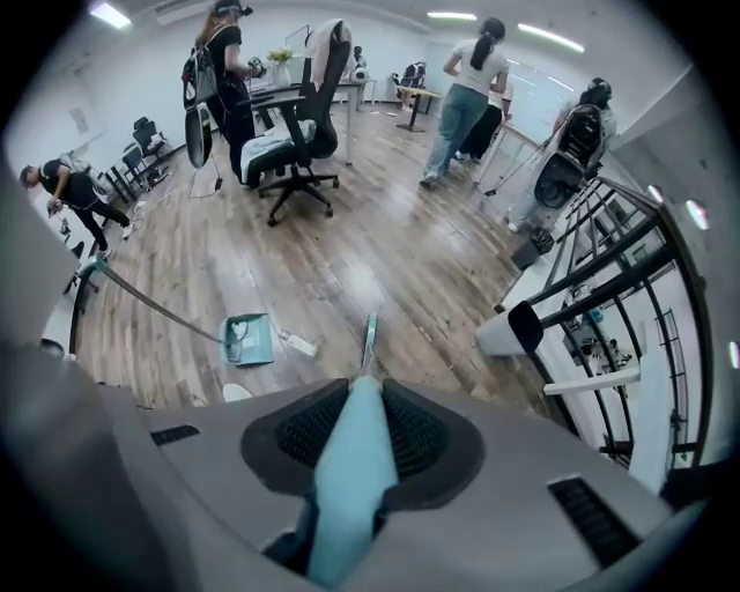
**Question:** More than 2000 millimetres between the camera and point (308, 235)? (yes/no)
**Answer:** no

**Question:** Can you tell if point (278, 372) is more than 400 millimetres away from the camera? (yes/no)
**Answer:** yes

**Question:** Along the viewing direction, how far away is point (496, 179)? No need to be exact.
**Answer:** 1884 millimetres

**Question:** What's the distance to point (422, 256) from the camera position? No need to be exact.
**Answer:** 1060 millimetres

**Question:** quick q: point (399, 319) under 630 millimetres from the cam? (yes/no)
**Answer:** no

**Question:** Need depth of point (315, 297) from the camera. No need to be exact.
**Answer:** 867 millimetres

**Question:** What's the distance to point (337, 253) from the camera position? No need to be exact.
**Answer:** 1000 millimetres

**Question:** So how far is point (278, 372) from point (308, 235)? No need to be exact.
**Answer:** 805 millimetres

